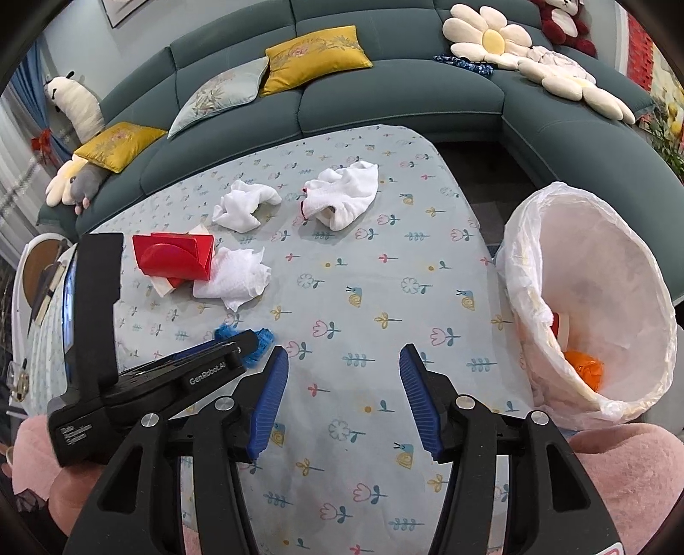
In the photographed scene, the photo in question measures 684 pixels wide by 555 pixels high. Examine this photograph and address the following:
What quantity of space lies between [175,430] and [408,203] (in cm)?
28.6

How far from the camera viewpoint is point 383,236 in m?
0.261

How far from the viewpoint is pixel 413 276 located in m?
0.230

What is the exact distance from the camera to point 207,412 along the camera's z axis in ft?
0.230

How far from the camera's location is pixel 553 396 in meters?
0.149

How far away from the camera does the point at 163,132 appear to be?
1.021 m

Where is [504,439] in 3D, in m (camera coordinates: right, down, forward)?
(0.052, 0.049, 0.063)

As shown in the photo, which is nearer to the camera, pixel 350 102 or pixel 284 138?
pixel 350 102

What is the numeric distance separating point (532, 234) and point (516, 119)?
69.0 cm

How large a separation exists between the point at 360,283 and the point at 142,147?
1.428 metres

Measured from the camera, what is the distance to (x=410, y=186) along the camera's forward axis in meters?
0.292

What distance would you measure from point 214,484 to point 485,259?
0.831ft

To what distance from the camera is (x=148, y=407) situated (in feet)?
0.271

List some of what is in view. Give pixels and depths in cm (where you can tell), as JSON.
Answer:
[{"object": "orange scrap", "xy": [583, 369]}, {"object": "white bag", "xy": [620, 255]}, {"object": "teal sofa", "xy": [384, 98], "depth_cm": 64.4}]

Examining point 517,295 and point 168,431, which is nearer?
point 168,431

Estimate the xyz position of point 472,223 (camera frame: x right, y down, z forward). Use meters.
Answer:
(0.134, -0.066, 0.249)

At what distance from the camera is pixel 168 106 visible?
3.158ft

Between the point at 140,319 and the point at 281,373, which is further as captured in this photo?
the point at 140,319
